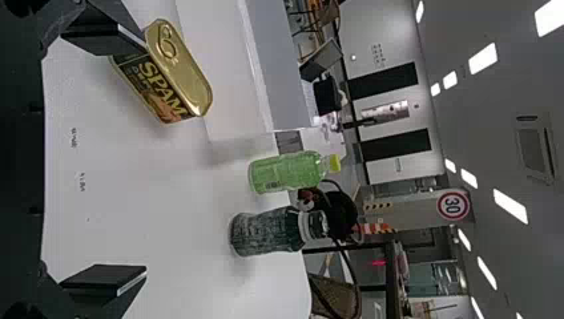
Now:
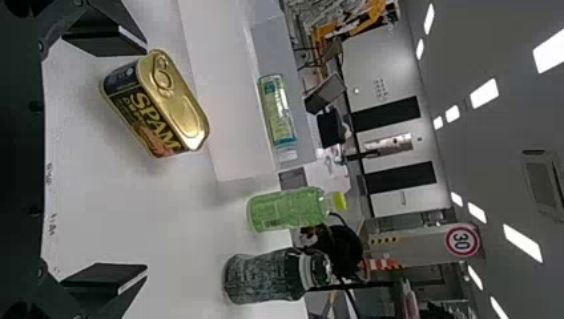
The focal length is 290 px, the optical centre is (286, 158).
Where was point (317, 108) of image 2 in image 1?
[313, 75]
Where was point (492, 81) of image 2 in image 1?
[492, 46]
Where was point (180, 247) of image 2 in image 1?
[190, 205]
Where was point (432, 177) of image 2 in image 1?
[428, 144]
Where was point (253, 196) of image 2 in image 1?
[253, 160]
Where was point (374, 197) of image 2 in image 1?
[370, 164]
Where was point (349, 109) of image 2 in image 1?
[345, 76]
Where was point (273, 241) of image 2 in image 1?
[273, 201]
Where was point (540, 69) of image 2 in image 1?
[541, 32]
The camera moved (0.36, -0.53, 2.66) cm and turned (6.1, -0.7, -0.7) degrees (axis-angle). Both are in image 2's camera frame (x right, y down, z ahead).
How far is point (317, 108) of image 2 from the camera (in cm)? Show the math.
Match in image 1: (313, 75)
Lens distortion: small
With the camera's turn undone = (313, 75) rotated by (-6.1, 0.7, 0.7) degrees = (317, 108)
Parallax in x = 317 - 317 = 0 px, too small to triangulate
Depth by eye ~ 161.9 cm
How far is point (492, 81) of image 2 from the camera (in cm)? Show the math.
Match in image 1: (492, 46)
Lens distortion: small
With the camera's turn undone = (492, 46) rotated by (-6.1, 0.7, 0.7) degrees = (491, 82)
Parallax in x = 491 - 492 = -1 px, too small to triangulate
Depth by eye ~ 414.0 cm
